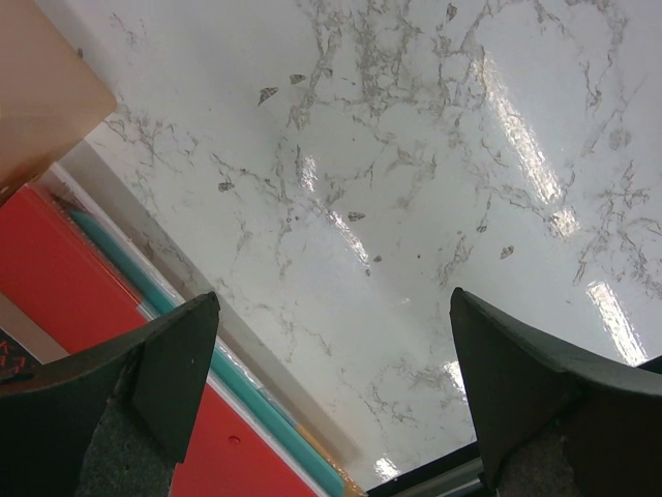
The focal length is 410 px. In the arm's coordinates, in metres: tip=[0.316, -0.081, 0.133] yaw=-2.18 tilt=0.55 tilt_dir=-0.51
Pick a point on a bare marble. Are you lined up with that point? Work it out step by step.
Bare marble: at (470, 145)
Spot straight below the gripper: (345, 217)
Offset right in the picture ≈ 0.075 m
Offset up in the picture ≈ 0.046 m
Picture right, in the arm's axes = (cos(yaw), sin(yaw)) = (cos(-2.18), sin(-2.18)) = (-0.572, -0.820)
Picture up, in the arm's axes = (-sin(yaw), cos(yaw)) = (0.820, -0.572)
Move = offset right * picture right + offset up * picture up = 0.075 * (-0.572, -0.820) + 0.046 * (0.820, -0.572) = (-0.005, -0.088) m
New position = tip + move = (0.316, -0.081) + (-0.005, -0.088) = (0.311, -0.169) m
Distance to move = sqrt((-0.005)^2 + (-0.088)^2) = 0.088 m
Lined up (within 0.02 m)? 0.088 >= 0.02, so no
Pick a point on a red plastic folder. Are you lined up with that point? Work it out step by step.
Red plastic folder: at (56, 276)
Spot straight below the gripper: (345, 217)
Offset right in the picture ≈ -0.169 m
Offset up in the picture ≈ -0.025 m
Picture right, in the arm's axes = (cos(yaw), sin(yaw)) = (cos(-2.18), sin(-2.18)) = (-0.572, -0.820)
Picture up, in the arm's axes = (-sin(yaw), cos(yaw)) = (0.820, -0.572)
Move = offset right * picture right + offset up * picture up = -0.169 * (-0.572, -0.820) + (-0.025) * (0.820, -0.572) = (0.076, 0.153) m
New position = tip + move = (0.316, -0.081) + (0.076, 0.153) = (0.392, 0.072) m
Distance to move = sqrt(0.076^2 + 0.153^2) = 0.171 m
Lined up (within 0.02 m)? 0.171 >= 0.02, so no
